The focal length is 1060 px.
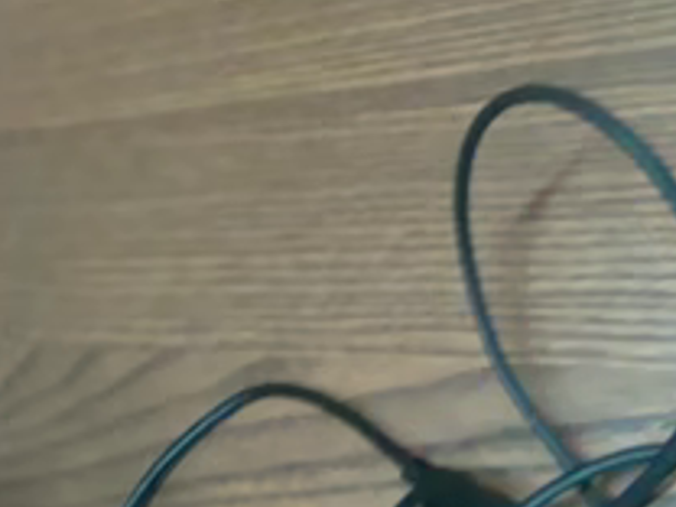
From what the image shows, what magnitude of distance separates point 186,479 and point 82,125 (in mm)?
153

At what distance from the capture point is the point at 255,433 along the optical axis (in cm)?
34.5

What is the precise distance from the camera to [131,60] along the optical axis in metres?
0.419

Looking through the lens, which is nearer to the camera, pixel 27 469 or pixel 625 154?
pixel 625 154

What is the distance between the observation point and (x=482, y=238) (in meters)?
0.317

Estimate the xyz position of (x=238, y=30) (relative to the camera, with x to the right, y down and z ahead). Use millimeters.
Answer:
(-35, -82, 392)

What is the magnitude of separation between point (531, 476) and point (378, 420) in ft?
0.174

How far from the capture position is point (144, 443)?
0.371 m

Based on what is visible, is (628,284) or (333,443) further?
(333,443)

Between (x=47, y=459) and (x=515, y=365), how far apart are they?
188mm

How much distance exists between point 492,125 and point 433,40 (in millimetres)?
39

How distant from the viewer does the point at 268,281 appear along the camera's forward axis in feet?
1.173

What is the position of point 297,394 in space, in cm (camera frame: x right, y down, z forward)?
(-1.2, 4.5, 33.8)

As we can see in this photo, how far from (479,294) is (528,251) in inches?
0.76

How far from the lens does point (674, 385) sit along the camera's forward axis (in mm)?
275

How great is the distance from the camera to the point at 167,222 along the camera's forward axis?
0.389 meters

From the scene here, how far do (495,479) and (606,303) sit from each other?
0.059 metres

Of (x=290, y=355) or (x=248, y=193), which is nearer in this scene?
(x=290, y=355)

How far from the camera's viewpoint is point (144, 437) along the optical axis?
1.218 feet

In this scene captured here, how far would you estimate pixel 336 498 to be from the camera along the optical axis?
0.323 meters

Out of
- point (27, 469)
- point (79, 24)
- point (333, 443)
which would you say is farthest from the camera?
point (79, 24)

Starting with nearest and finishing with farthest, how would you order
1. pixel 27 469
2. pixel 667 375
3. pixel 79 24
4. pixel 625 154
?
1. pixel 667 375
2. pixel 625 154
3. pixel 27 469
4. pixel 79 24

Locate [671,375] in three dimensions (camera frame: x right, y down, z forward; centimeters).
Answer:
(8.9, 3.3, 27.6)
